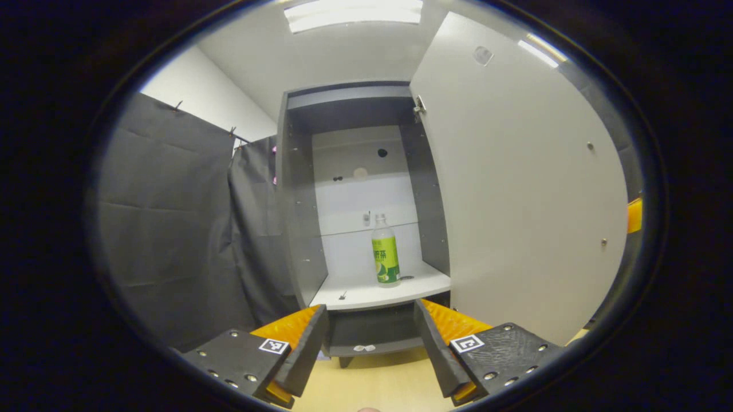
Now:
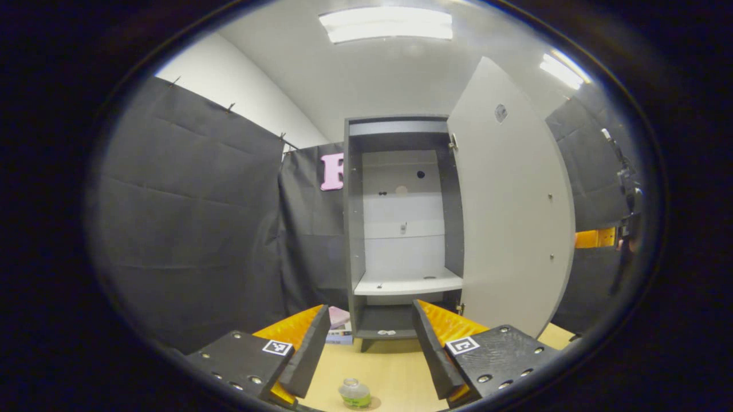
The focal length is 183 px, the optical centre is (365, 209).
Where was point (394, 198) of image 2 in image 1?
[353, 183]
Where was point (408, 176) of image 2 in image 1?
[367, 156]
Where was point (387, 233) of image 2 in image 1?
[348, 226]
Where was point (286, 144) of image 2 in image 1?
[237, 139]
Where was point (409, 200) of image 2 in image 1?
[368, 186]
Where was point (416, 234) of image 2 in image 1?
[382, 224]
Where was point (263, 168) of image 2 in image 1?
[211, 167]
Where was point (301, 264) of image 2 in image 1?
[261, 268]
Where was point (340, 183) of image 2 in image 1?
hidden
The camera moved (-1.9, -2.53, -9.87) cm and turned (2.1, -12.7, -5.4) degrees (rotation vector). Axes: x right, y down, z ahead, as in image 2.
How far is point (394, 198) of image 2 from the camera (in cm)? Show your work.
In image 1: (353, 183)
Lens distortion: small
With the camera's turn undone = (353, 183) rotated by (-2.1, 12.7, 5.4) degrees = (396, 190)
Parallax in y = 190 − 198 = -8 px, too small to triangulate
Depth ≈ 80.3 cm
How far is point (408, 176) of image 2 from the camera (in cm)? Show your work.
In image 1: (367, 156)
Lens distortion: too large to triangulate
Depth ≈ 80.8 cm
